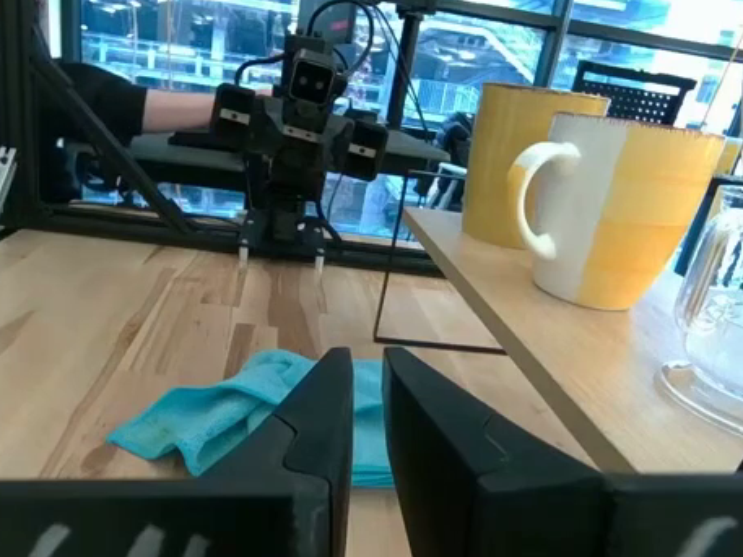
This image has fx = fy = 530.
Query: If this image were projected onto a see-through screen, is the handle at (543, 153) on the right or left for viewers behind the screen?
Result: left
Query: Could the gripper sweep through the whole left half of the photo and hit the cream mug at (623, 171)?
Result: no
